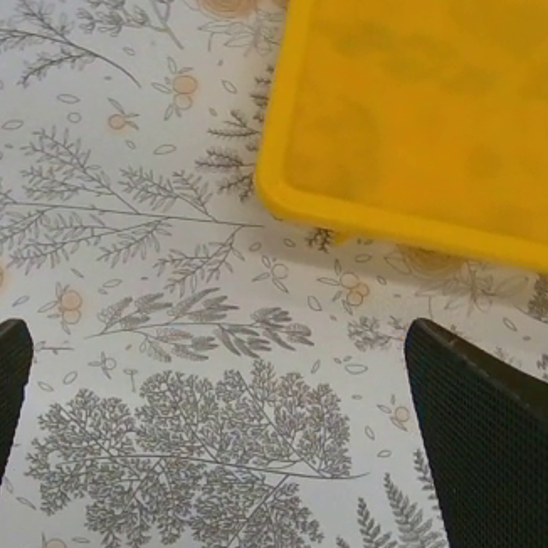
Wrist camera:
**Measured only along the gripper's pointing direction, how far away from the fingertips is the yellow tray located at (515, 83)?**
approx. 23.4 cm

**How far must I translate sideways so my jaws align with the yellow tray?**
right by 16.8 cm

